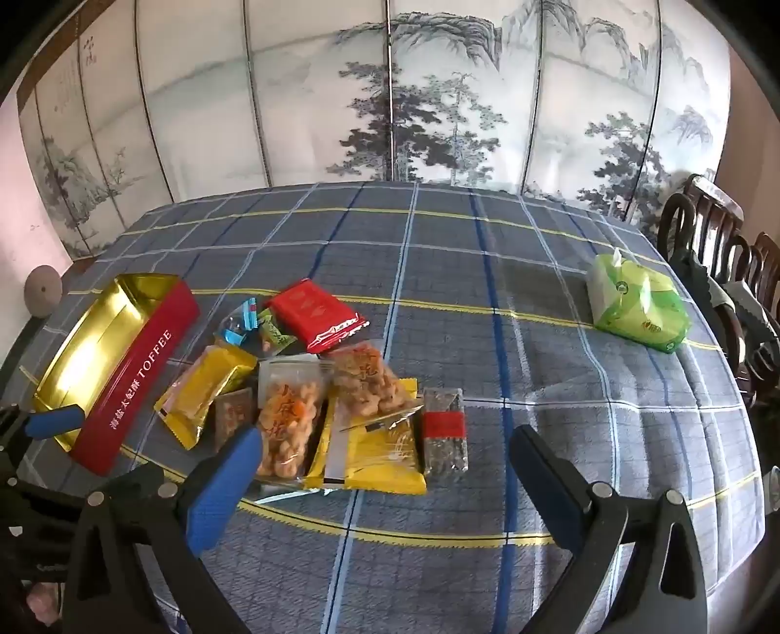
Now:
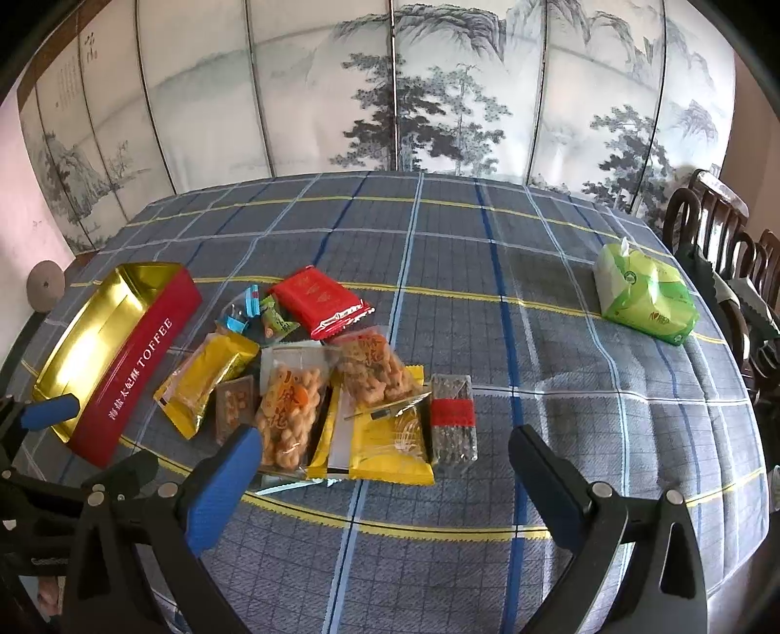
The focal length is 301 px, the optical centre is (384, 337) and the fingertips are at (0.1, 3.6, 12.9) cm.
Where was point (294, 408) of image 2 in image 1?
[291, 421]
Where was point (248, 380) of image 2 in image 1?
[247, 393]
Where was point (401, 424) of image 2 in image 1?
[394, 435]
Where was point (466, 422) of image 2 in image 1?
[457, 434]
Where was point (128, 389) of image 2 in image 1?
[128, 400]
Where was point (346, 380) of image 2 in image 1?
[341, 394]
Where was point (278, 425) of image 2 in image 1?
[276, 437]
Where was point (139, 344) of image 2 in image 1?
[139, 355]
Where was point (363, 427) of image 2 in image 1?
[358, 439]
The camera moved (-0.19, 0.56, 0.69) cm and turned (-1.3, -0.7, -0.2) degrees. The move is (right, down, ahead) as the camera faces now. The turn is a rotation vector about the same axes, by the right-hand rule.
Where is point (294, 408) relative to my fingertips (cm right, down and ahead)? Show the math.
Match in image 1: (291, 421)
Lens distortion: small
Without the rotation = (291, 421) rotated by (1.3, 0.7, 0.2) degrees = (295, 413)
Shift in y = 413 - 408 = 5 px, too small to triangulate
Estimated depth ≈ 17.6 cm
Right of the camera ≈ -5.6 cm
Down from the camera ≈ 4.4 cm
From the fingertips = (right, down, depth) - fingertips = (-5.6, 4.4, 17.6) - (0.1, 3.6, 12.9) = (-5.7, 0.8, 4.7) cm
Would the fingertips close on that exact spot? no
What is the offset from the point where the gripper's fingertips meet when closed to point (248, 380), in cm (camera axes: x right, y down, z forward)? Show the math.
Match in image 1: (247, 393)
Lens distortion: small
Without the rotation = (247, 393) rotated by (1.3, 0.7, 0.2) degrees = (252, 385)
Shift in y = 385 - 380 = 5 px, too small to triangulate
Estimated depth ≈ 20.8 cm
Right of the camera ≈ -10.2 cm
Down from the camera ≈ 3.2 cm
From the fingertips = (right, down, depth) - fingertips = (-10.2, 3.2, 20.8) - (0.1, 3.6, 12.9) = (-10.3, -0.4, 7.9) cm
Would the fingertips close on that exact spot? no
